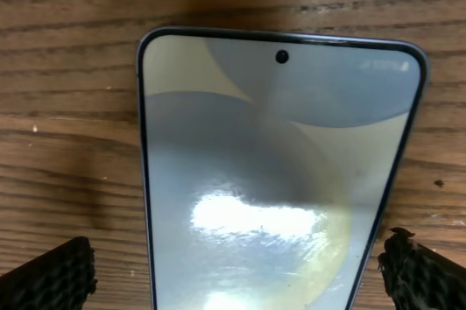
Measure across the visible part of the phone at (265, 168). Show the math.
Real span ≈ 7.8 cm
Edges: (143, 168), (396, 168)
Span in pixels = 396 − 143 = 253 px
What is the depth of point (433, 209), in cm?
9.9
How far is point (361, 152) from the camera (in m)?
0.08
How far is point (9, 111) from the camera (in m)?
0.09
